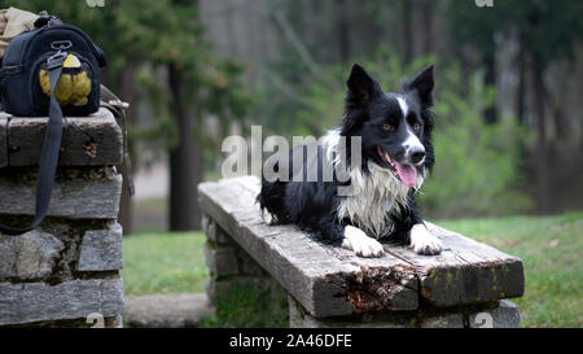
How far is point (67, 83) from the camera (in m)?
3.199
